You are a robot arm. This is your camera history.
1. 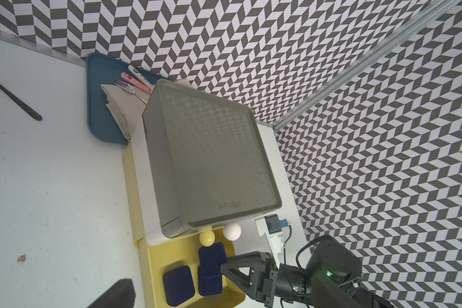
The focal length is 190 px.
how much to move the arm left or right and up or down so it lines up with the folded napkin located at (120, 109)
To line the gripper up with the folded napkin located at (120, 109), it should move 8.1 inches left and 0.9 inches up.
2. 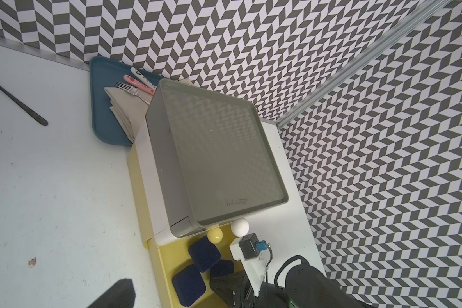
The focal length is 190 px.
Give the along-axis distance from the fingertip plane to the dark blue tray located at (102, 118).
The approach-axis offset between the TCP and the dark blue tray located at (102, 118) is 14.0 inches.
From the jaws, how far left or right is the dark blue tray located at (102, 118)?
The side offset from the fingertips to the dark blue tray located at (102, 118) works out to 9.5 inches left.
